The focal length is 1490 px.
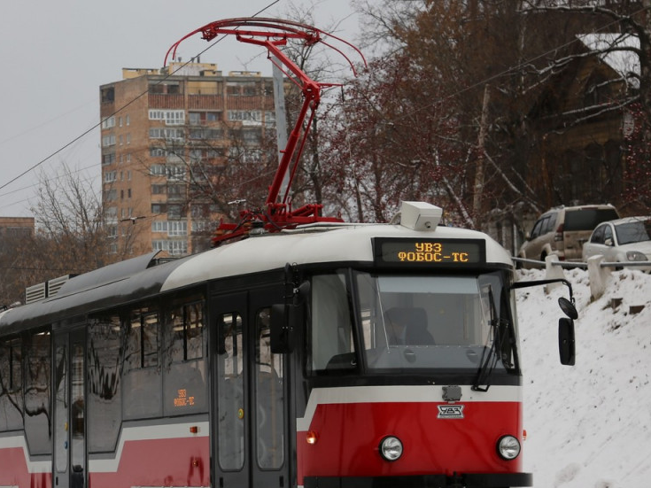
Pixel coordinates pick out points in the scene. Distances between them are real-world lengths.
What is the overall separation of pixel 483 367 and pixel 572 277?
1913 centimetres

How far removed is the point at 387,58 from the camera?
1818 inches

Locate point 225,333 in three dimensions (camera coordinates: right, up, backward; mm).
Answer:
(-922, -824, -13724)

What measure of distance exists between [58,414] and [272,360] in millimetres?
5468

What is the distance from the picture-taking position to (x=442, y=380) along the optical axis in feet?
41.4

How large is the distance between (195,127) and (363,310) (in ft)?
172

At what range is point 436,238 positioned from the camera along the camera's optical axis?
1316 cm

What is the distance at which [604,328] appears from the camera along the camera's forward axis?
89.1 feet

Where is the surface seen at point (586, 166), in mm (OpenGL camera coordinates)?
(9521, 2809, -54671)

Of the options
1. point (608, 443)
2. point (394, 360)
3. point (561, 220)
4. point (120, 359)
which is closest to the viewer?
point (394, 360)

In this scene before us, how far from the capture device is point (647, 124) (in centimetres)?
2810

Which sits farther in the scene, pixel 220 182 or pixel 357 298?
pixel 220 182

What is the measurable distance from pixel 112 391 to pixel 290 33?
476 cm

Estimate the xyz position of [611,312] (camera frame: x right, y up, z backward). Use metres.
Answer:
(5.26, -1.26, -27.62)

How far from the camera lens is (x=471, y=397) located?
12.7 m

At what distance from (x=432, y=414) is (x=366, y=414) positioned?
590mm

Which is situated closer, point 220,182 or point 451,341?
point 451,341

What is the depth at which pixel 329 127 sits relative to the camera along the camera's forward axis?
44.0m

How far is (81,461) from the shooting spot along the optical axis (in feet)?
55.7

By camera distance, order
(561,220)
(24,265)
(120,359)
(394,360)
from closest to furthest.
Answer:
(394,360)
(120,359)
(561,220)
(24,265)

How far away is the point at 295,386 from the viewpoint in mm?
12789

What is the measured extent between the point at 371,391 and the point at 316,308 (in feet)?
2.99

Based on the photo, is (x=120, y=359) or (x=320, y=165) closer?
(x=120, y=359)
